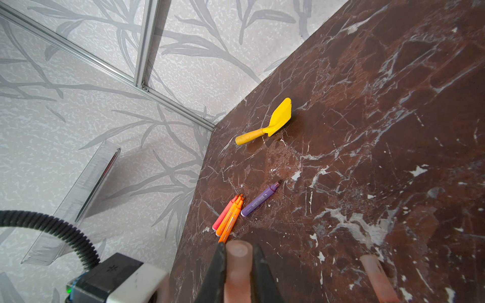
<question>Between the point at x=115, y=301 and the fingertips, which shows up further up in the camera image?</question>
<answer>the fingertips</answer>
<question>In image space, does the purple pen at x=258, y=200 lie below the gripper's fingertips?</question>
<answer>no</answer>
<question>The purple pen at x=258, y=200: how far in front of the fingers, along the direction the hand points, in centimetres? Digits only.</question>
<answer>21.3</answer>
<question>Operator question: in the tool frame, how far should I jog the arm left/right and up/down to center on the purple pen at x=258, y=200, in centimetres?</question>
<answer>right 5.0, down 15.5</answer>
